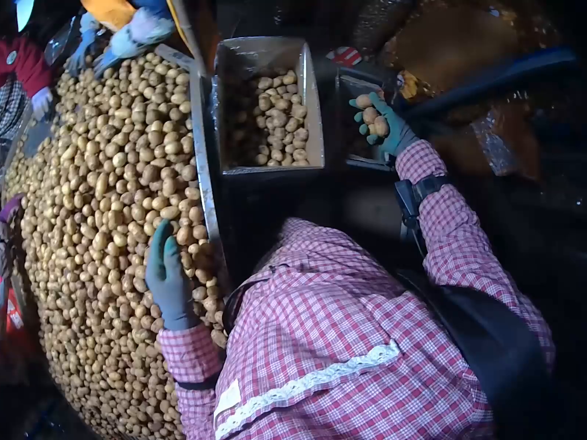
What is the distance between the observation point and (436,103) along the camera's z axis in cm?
96.7

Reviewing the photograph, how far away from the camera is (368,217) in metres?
1.369

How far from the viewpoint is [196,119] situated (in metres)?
0.440

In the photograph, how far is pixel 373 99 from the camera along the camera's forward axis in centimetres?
40.1

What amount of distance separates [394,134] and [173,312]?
504 mm

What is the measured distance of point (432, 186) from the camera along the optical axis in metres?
0.343

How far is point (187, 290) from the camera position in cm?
30.1

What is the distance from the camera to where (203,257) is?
433mm

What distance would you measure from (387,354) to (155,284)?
31.5 centimetres

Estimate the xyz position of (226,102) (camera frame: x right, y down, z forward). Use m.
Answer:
(-0.195, -0.357, 0.595)

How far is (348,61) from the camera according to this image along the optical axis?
1.210 metres

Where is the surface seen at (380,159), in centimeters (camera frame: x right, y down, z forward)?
(28.3, -19.5, 67.6)

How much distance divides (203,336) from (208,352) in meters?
0.030

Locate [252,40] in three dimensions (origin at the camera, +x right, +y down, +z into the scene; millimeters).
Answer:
(-101, -494, 468)

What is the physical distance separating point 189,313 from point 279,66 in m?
0.745

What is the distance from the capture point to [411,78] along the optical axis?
981 mm
